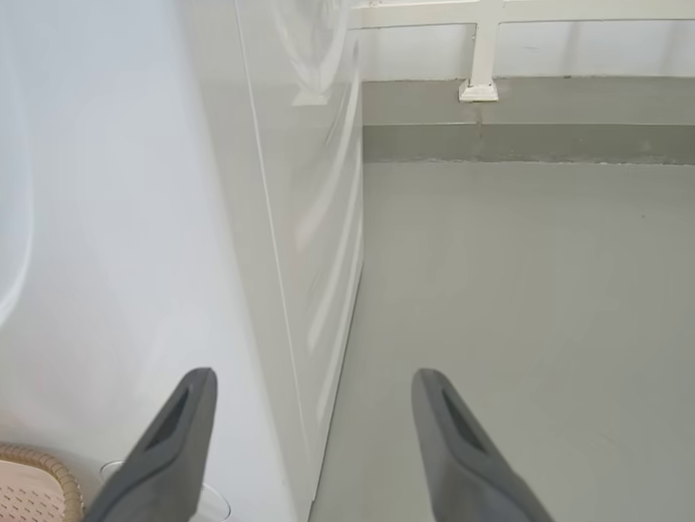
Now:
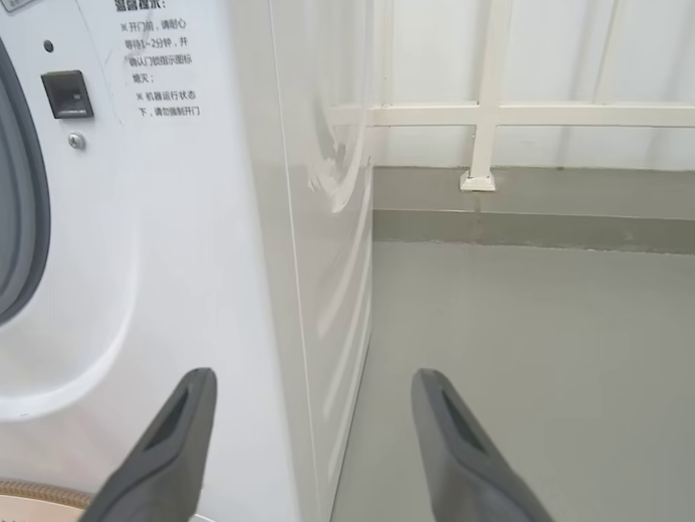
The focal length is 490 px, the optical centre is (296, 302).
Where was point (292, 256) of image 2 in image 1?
[252, 124]
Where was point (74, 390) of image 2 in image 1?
out of view
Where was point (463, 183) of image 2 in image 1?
[462, 93]
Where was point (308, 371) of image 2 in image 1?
[285, 290]
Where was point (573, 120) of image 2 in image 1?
[586, 14]
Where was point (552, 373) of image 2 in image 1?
[564, 296]
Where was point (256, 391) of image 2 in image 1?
[213, 313]
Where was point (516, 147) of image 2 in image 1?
[520, 54]
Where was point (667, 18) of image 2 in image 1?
out of view
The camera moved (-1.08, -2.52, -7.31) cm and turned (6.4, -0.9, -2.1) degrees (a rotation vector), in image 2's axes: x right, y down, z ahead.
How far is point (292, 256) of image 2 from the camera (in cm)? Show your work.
In image 1: (252, 124)
Lens distortion: small
With the camera's turn undone = (252, 124) rotated by (-6.4, 0.9, 2.1) degrees = (266, 183)
Shift in y = 183 - 256 = -73 px
Pixels from centre = 183 - 302 = -119 px
Depth = (focal length · move down - pixels from centre · move ahead) / shift = (490 · (-2.52) - (-119) · (-7.31)) / (-73) = (-1234.8 - 869.89) / (-73) = -2104.69 / (-73) = 28.8 cm
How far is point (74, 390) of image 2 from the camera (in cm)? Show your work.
In image 1: out of view, so can't triangulate
Depth by eye ≈ 35.0 cm
